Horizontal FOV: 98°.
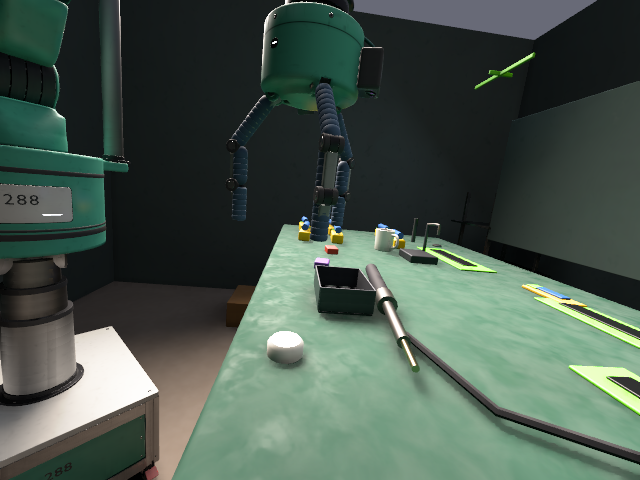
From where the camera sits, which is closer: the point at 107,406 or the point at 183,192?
the point at 107,406

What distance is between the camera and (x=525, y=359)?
0.414m

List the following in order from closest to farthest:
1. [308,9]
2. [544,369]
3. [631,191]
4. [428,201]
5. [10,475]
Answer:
[308,9] → [544,369] → [10,475] → [631,191] → [428,201]

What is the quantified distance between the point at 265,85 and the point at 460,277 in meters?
0.791

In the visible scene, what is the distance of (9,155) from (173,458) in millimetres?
1058

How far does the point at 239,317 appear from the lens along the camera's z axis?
6.304ft

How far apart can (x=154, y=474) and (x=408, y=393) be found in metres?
1.036

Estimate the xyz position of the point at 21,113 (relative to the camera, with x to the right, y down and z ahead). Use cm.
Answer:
(-72.6, -30.8, 67.5)

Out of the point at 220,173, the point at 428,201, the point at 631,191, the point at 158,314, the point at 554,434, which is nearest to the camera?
the point at 554,434

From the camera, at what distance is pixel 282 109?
2.355 metres

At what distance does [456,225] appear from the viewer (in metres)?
2.655

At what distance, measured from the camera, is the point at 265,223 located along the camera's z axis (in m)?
2.522

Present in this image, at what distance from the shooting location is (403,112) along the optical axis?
2430 millimetres

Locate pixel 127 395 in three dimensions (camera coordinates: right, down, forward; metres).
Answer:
(-0.592, 0.478, 0.853)

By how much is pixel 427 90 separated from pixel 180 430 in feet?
9.369

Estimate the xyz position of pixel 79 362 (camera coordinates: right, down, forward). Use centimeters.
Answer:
(-84.5, 43.0, 97.5)

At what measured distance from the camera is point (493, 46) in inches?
93.83

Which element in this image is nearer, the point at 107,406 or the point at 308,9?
the point at 308,9

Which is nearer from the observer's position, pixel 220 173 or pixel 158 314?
pixel 158 314

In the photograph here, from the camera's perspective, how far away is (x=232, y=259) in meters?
2.561

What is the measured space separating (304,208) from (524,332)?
2.129 meters

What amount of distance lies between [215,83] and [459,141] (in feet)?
7.115

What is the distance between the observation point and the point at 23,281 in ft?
2.486
